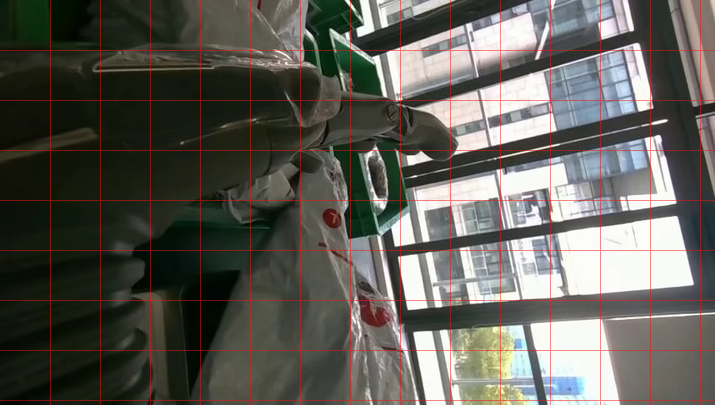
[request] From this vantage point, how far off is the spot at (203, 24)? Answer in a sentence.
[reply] The distance between the lens and the spot at (203, 24) is 24.3 cm.
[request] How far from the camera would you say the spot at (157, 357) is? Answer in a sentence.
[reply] The spot at (157, 357) appears at a camera distance of 24.4 cm.
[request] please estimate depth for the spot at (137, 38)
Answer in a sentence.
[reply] The photo places the spot at (137, 38) at a depth of 28.0 cm.
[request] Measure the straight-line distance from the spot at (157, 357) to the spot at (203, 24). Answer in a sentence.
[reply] The spot at (203, 24) lies at a distance from the spot at (157, 357) of about 22.6 cm.
